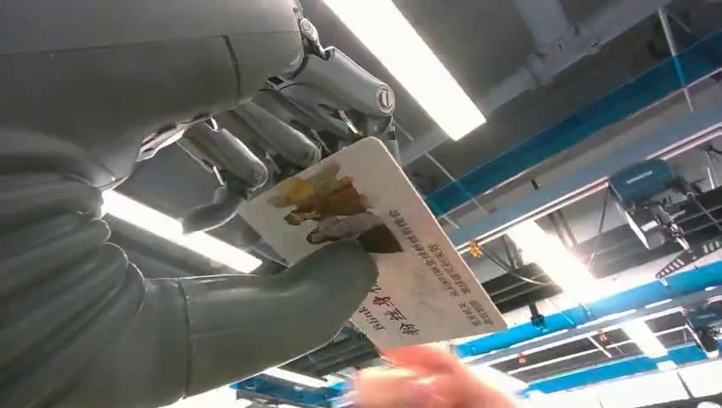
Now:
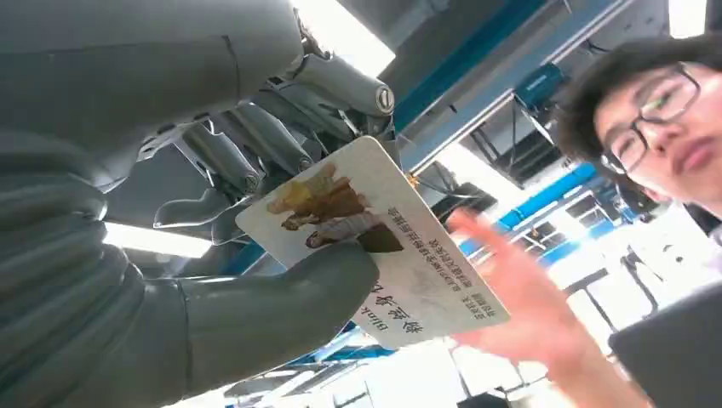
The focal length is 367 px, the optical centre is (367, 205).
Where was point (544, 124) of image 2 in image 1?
[640, 224]
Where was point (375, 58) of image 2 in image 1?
[465, 119]
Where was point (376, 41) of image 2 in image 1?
[471, 103]
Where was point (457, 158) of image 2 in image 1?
[530, 237]
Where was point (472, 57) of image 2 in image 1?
[569, 136]
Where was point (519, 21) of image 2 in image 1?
[630, 109]
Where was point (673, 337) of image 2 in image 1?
out of view
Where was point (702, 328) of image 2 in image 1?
out of view
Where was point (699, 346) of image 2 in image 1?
out of view
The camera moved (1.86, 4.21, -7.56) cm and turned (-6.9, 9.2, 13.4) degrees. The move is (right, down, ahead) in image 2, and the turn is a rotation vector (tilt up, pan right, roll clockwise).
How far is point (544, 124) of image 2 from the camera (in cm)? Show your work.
Same point in image 1: (640, 224)
Lens distortion: small
Without the rotation = (640, 224) rotated by (6.9, -9.2, -13.4) degrees = (553, 128)
Parallax in x = 553 − 544 = 9 px, too small to triangulate
Depth by eye ≈ 200.8 cm
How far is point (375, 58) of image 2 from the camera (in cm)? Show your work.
Same point in image 1: (465, 119)
Lens distortion: small
Without the rotation = (465, 119) rotated by (6.9, -9.2, -13.4) degrees = (379, 60)
Parallax in x = 379 − 375 = 4 px, too small to triangulate
Depth by eye ≈ 187.0 cm
